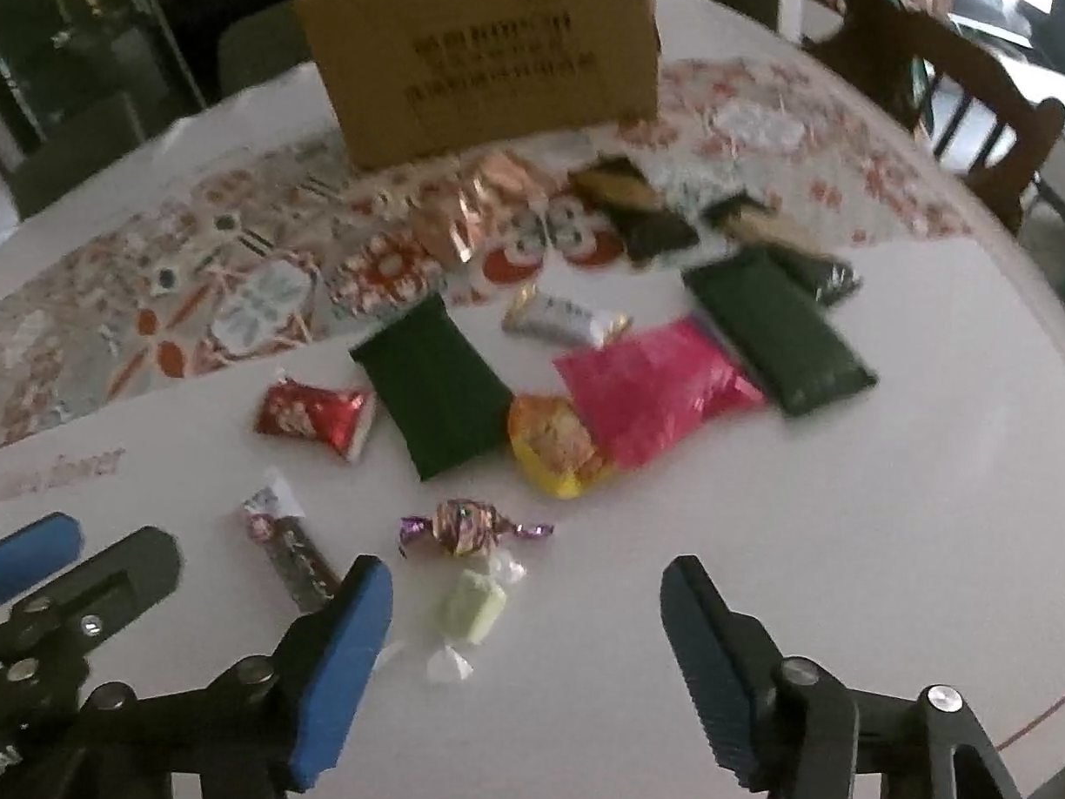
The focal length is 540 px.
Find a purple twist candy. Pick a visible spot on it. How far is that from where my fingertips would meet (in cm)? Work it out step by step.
Where the fingertips would meet: pixel (531, 568), depth ≈ 12.9 cm
Purple twist candy: pixel (472, 524), depth ≈ 18.7 cm
Forward = object depth − fingertip depth = 18.7 − 12.9 = 5.8 cm
Right of the fingertips ≈ -2.1 cm
Down from the fingertips ≈ 0.0 cm
Total distance = √(forward² + right² + down²) = √(5.8² + (-2.1)² + 0.0²) = 6.2 cm
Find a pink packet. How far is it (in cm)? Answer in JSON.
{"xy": [654, 387], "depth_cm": 19.5}
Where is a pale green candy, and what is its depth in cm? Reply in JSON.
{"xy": [472, 605], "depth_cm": 17.9}
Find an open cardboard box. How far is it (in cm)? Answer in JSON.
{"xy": [493, 52], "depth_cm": 29.1}
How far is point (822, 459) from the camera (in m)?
0.193
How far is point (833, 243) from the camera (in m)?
0.255
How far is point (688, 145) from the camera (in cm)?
32.2
